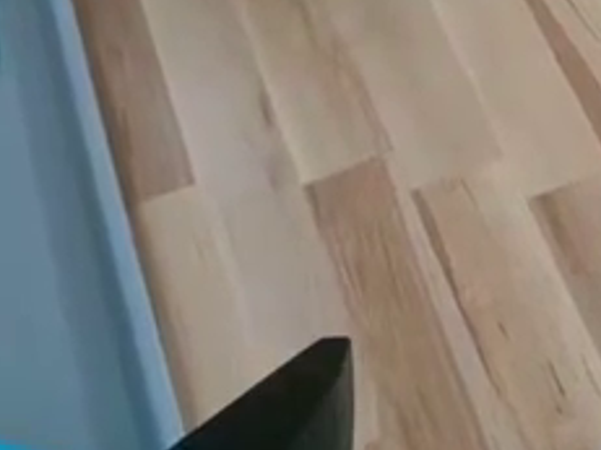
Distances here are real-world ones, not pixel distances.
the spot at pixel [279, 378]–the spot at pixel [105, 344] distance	291 millimeters
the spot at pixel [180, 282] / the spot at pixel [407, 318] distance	100 millimeters
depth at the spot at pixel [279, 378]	92 millimeters
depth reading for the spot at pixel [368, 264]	369 millimeters
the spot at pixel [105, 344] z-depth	370 millimeters
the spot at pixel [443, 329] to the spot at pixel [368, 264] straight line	44 millimeters
